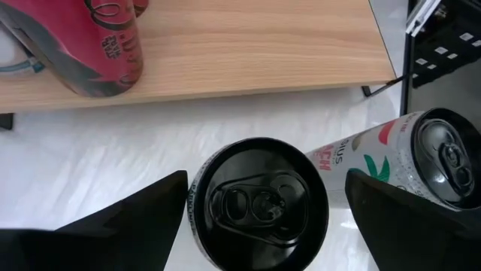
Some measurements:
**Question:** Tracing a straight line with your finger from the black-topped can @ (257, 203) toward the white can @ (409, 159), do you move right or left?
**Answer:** right

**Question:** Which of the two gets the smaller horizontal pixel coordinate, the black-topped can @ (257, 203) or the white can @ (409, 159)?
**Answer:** the black-topped can

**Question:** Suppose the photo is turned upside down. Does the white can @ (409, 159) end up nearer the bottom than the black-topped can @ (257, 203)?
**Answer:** yes

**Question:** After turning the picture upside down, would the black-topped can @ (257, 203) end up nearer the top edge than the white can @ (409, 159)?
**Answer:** yes

